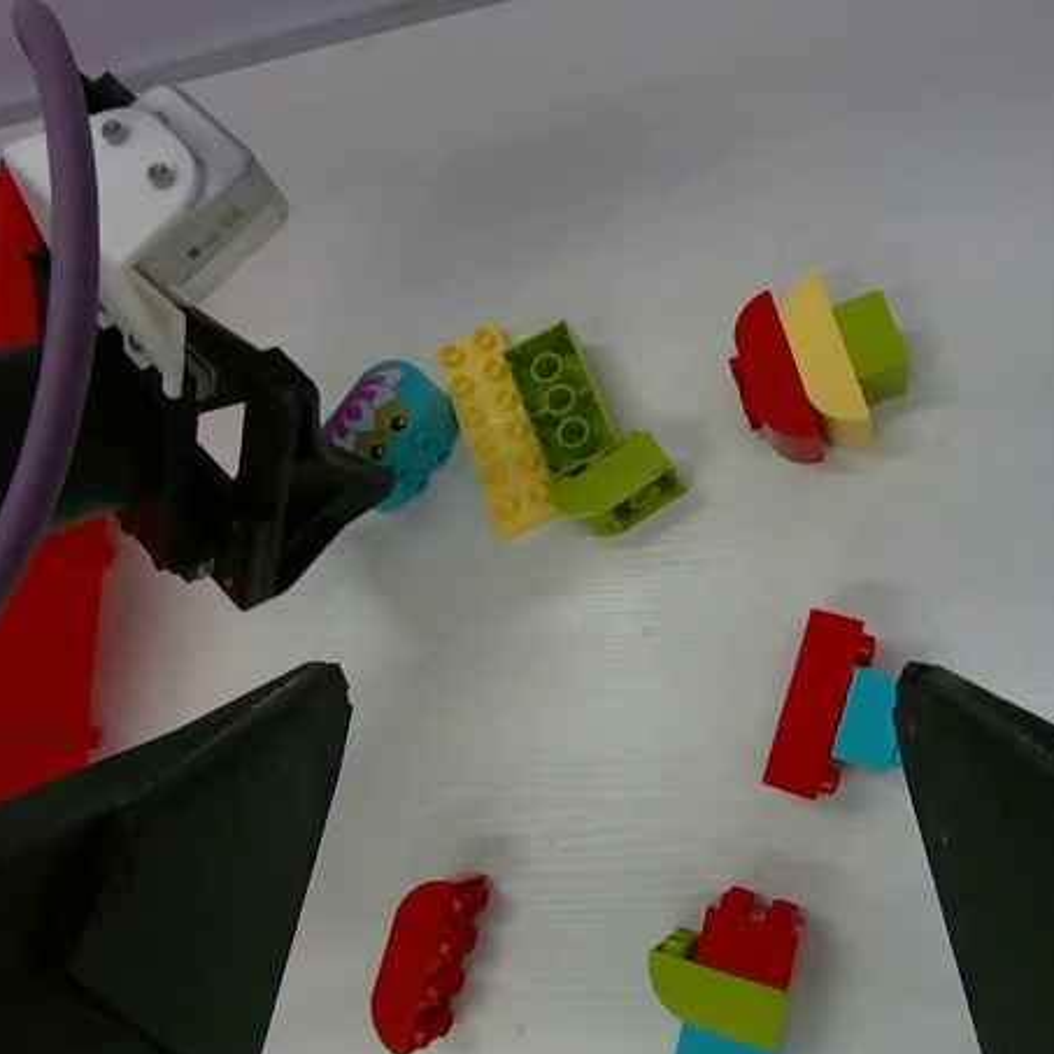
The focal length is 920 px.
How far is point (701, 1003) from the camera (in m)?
0.301
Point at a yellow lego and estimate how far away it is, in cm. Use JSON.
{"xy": [480, 385], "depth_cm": 40.1}
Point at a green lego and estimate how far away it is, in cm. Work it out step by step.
Location: (869, 331)
Edge pixels: (858, 299), (893, 396)
Apparent span = sqrt((893 - 858)^2 + (396 - 299)^2) = 103 px
Real span ≈ 3.8 cm
Distance from the camera = focal length * real span / apparent span = 920 * 3.8 / 103 = 33.9 cm
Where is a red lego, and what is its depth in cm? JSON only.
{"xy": [433, 931], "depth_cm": 33.0}
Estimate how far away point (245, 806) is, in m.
0.112
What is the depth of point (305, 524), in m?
0.339
